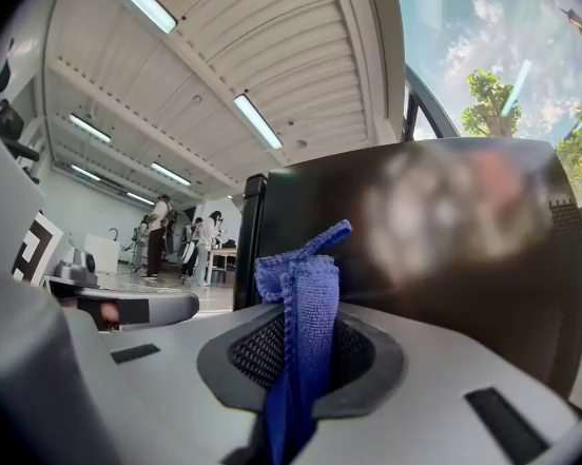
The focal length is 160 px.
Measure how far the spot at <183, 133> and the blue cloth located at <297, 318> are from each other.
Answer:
about 424.0 centimeters
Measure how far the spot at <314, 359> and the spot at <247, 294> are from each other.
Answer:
about 8.1 centimeters
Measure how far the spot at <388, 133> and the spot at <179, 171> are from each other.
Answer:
about 535.7 centimeters
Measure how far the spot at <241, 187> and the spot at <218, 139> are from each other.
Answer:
about 191.6 centimeters
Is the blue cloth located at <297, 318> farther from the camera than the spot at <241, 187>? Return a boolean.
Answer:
false
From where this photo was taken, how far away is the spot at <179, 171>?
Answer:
about 414.8 centimeters
